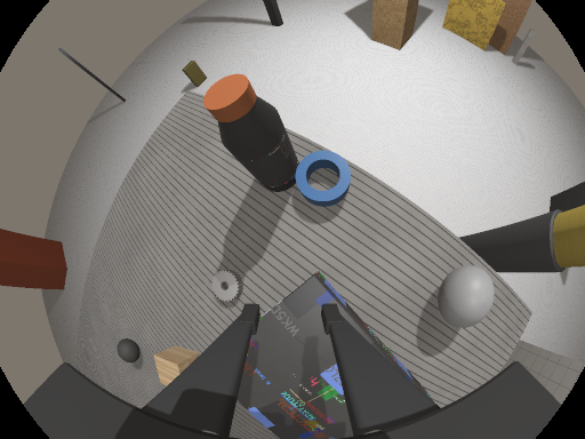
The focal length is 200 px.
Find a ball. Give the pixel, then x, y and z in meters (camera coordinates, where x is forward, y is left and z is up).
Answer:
(465, 296), at (0.108, -0.133, -0.059)

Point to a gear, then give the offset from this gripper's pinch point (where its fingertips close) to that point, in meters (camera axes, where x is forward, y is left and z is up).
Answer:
(222,285), offset (0.088, 0.072, -0.017)

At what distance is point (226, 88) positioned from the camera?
3.83 inches

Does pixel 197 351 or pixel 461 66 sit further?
pixel 461 66

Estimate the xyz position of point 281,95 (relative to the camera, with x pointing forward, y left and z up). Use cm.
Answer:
(101.8, 6.2, 71.1)

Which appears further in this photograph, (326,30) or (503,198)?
(326,30)

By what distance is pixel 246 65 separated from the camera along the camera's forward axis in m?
1.157

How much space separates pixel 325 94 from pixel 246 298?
3.633 feet

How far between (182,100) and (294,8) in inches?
87.31

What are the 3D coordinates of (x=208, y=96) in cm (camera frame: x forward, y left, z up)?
(9.9, 5.0, 7.3)

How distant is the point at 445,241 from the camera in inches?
6.45

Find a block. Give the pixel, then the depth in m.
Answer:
(173,362), 0.155 m

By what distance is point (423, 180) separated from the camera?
0.772 metres

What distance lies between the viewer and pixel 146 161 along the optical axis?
274mm

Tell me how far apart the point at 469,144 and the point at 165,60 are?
3.036 m

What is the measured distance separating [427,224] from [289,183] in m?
0.146

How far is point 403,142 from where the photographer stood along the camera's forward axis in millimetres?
822

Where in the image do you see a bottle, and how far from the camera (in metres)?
[253,132], 0.117 metres

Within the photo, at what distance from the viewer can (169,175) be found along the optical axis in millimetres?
252

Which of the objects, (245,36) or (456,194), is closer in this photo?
(456,194)

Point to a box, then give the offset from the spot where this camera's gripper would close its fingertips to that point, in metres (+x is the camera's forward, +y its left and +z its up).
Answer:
(303, 366), offset (0.024, -0.010, -0.064)

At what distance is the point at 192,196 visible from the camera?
234 mm
